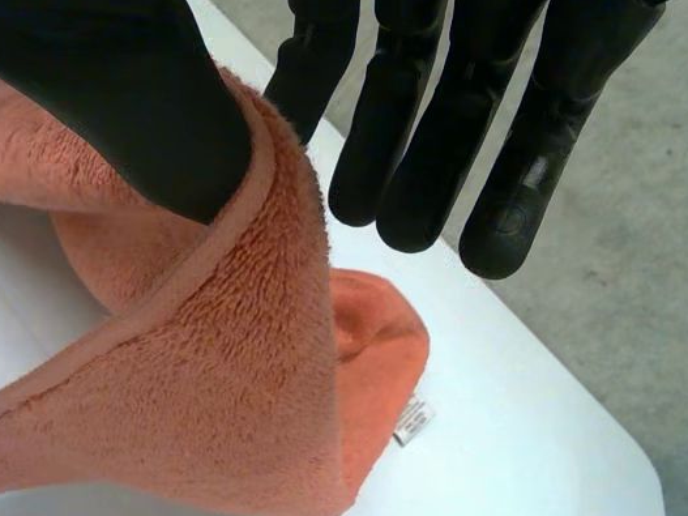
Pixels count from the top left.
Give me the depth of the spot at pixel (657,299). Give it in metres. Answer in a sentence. The depth of the spot at pixel (657,299) is 0.619 meters.
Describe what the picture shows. A black robotic hand reaches over a white surface with its thumb tucked behind a fold of an orange terry towel, and a grey floor is visible beyond the edge.
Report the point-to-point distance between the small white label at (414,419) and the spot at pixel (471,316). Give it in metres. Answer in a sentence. The real-world distance between the small white label at (414,419) and the spot at pixel (471,316) is approximately 0.234 meters.
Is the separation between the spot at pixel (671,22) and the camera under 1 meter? Yes.
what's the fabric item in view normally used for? Drying or wiping things.
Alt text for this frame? A black robot hand at an orange towel on a white table.
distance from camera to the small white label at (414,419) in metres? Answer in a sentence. The small white label at (414,419) lies at roughly 0.398 meters from the camera.
